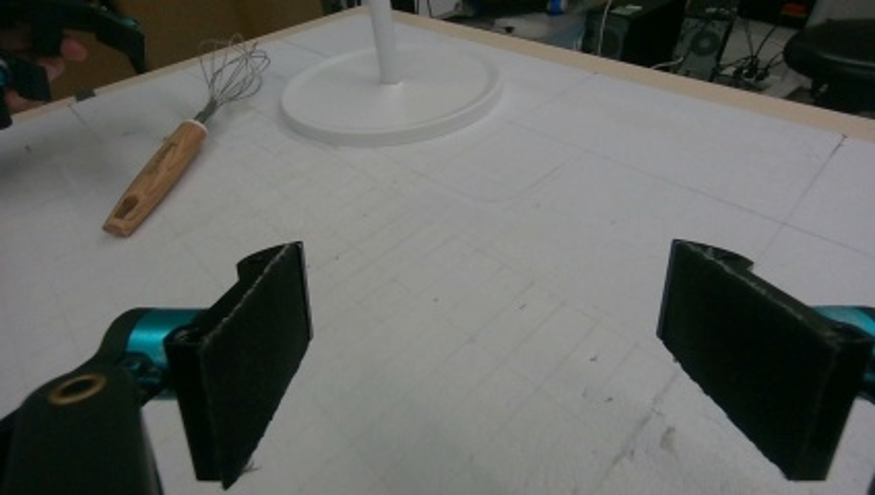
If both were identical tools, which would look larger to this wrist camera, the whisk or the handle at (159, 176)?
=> The handle.
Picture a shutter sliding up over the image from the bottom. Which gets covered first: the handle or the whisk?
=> The handle.
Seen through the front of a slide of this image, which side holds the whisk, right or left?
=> Left.
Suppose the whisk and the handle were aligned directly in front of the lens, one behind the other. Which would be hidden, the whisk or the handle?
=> The whisk.
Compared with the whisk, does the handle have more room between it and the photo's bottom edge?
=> No.
